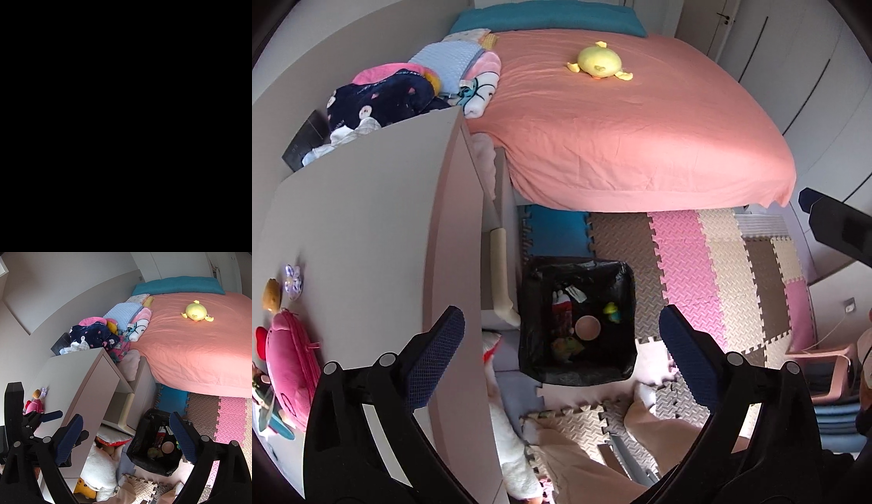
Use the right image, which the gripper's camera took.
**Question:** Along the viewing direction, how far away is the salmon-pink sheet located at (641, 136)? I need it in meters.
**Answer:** 0.684

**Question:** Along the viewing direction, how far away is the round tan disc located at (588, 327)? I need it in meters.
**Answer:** 0.799

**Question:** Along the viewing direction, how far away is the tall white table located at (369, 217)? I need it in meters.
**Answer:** 0.180

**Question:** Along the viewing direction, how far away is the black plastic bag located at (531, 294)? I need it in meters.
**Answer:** 0.691

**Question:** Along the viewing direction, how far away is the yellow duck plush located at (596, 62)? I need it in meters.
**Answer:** 0.714

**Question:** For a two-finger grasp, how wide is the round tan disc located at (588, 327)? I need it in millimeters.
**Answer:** 91

